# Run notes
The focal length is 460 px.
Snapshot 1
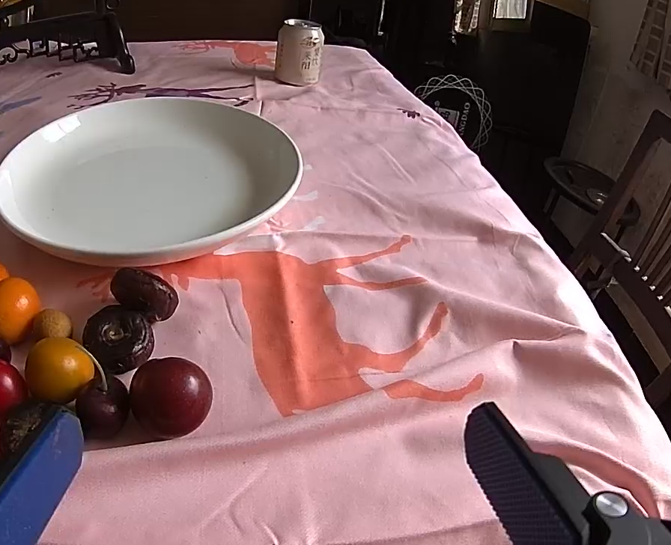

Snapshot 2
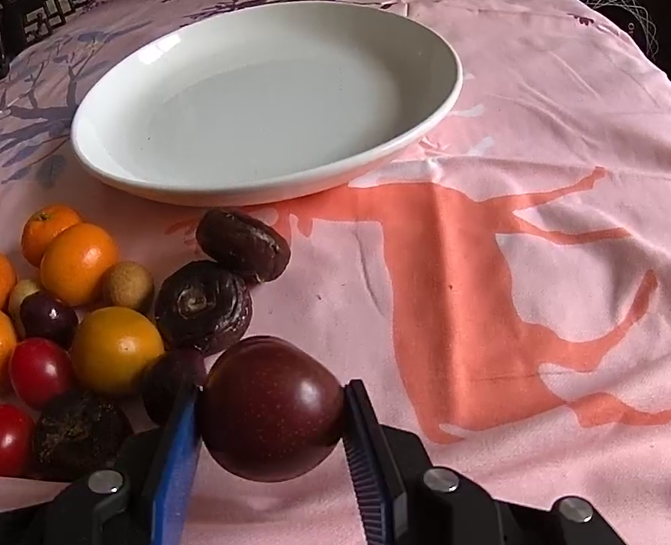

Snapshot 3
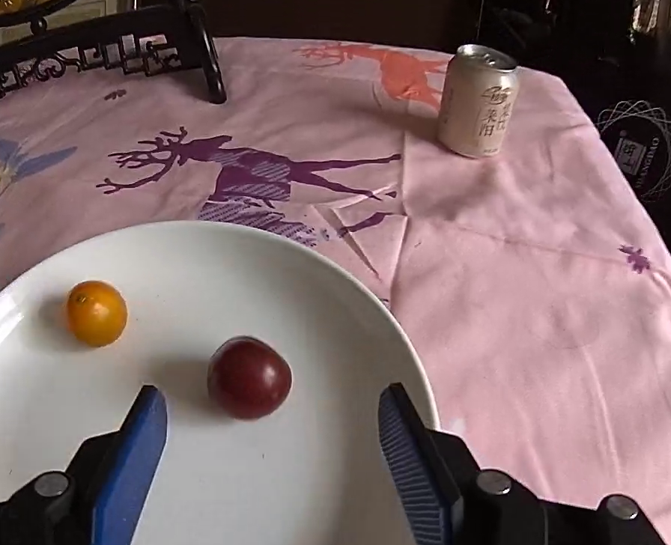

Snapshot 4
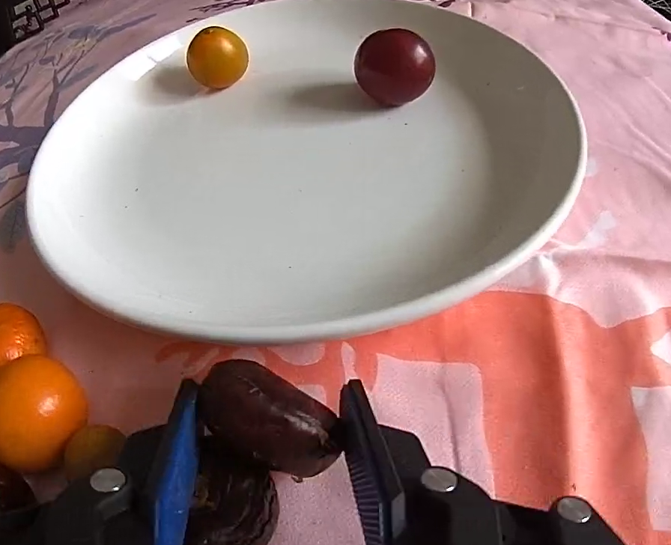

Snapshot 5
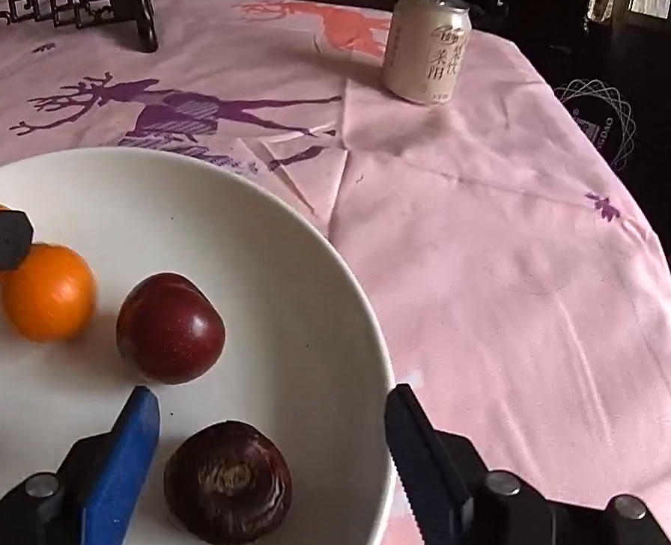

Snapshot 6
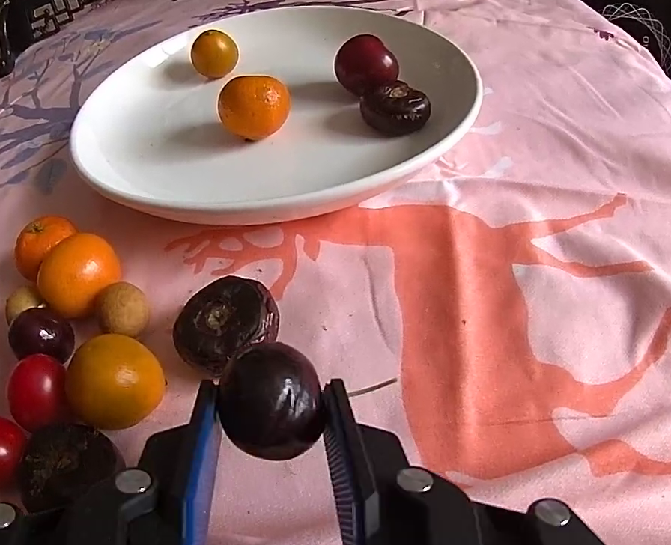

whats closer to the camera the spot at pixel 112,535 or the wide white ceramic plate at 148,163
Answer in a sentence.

Between the spot at pixel 112,535 and the wide white ceramic plate at 148,163, the one more in the foreground is the spot at pixel 112,535.

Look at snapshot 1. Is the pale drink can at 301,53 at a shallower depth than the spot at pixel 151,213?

nope

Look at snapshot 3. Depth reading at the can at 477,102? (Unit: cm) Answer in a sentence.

The distance from the camera to the can at 477,102 is 35.1 centimetres.

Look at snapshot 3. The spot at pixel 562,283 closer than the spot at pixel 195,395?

nope

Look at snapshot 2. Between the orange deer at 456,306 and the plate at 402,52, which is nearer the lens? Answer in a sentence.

In the depth comparison of the plate at 402,52 and the orange deer at 456,306, the closer one is the orange deer.

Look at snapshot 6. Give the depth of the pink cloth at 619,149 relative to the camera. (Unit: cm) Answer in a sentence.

The pink cloth at 619,149 sits 24.2 centimetres from the camera.

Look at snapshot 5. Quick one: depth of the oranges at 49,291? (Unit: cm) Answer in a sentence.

The camera sees the oranges at 49,291 at a depth of 14.6 centimetres.

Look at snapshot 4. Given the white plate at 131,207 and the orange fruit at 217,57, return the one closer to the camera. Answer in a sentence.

Comparing the white plate at 131,207 with the orange fruit at 217,57, the nearer to the camera is the white plate.

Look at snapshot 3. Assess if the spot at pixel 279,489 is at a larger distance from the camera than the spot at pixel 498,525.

yep

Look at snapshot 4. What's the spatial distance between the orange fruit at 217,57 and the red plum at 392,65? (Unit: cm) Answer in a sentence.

As the crow flies, the orange fruit at 217,57 to the red plum at 392,65 is 9.9 centimetres.

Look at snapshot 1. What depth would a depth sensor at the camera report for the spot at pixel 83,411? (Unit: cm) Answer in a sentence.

From the lens, the spot at pixel 83,411 is about 18.3 centimetres away.

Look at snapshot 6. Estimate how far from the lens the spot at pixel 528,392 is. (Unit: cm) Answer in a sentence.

From where the picture was taken, the spot at pixel 528,392 is about 15.7 centimetres away.

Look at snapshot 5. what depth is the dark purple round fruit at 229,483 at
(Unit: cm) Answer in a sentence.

The camera sees the dark purple round fruit at 229,483 at a depth of 12.6 centimetres.

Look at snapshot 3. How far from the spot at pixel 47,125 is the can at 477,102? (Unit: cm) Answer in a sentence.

distance from the can at 477,102 to the spot at pixel 47,125 is roughly 41.9 centimetres

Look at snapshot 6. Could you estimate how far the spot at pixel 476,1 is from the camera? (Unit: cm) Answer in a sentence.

The distance between the camera and the spot at pixel 476,1 comes out to 44.7 centimetres.

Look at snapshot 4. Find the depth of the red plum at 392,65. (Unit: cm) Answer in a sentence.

The camera is separated from the red plum at 392,65 by 20.1 centimetres.

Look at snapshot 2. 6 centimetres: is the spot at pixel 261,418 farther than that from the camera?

yep

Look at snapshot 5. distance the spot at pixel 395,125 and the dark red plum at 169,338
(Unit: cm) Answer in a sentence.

The distance separating the spot at pixel 395,125 and the dark red plum at 169,338 is roughly 24.0 centimetres.

